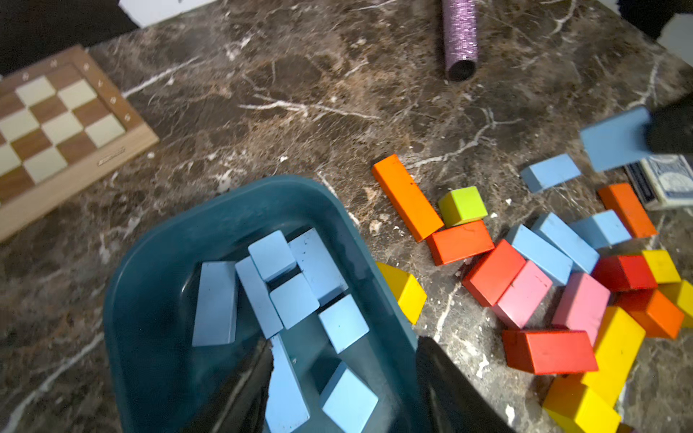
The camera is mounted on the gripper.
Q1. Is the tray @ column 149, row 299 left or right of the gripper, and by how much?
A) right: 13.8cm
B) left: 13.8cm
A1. B)

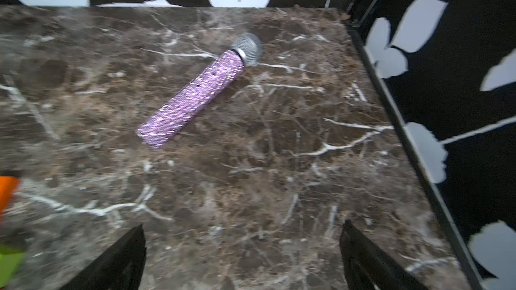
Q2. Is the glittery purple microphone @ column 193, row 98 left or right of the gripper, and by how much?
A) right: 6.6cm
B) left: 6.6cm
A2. B)

